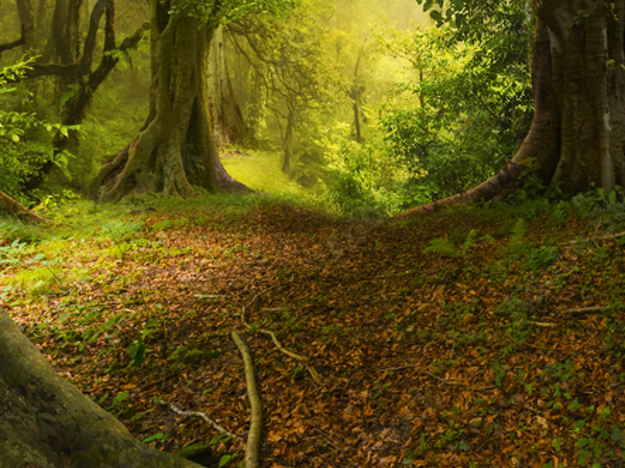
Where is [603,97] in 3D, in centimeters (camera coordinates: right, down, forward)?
(386, -183, 1004)

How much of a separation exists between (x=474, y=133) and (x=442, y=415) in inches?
421

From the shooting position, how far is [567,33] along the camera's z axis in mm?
10322

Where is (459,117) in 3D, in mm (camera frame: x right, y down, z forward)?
(3161, -2554, 16100)

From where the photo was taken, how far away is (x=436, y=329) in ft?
22.9

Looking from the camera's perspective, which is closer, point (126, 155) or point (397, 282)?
point (397, 282)

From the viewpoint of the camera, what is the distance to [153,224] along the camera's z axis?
13073 mm

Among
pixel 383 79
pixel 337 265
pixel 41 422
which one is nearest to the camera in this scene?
pixel 41 422

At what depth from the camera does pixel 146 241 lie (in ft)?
38.8

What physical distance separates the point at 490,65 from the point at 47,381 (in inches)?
505

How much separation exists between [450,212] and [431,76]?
23.6 feet

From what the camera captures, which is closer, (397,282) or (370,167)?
(397,282)

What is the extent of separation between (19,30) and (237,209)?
1855 cm

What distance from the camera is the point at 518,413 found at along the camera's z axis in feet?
18.7

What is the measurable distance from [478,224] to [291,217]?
5072 millimetres

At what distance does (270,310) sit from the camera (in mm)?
7975

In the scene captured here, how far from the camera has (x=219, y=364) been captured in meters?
7.07

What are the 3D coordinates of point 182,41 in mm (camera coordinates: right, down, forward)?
(-3151, -4639, 17076)

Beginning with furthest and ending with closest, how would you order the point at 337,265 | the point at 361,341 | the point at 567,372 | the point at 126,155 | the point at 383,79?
the point at 383,79, the point at 126,155, the point at 337,265, the point at 361,341, the point at 567,372

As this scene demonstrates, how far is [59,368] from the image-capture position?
7190 mm

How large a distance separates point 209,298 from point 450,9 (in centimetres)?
928

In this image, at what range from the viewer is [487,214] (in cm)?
1018

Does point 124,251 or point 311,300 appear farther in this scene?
point 124,251
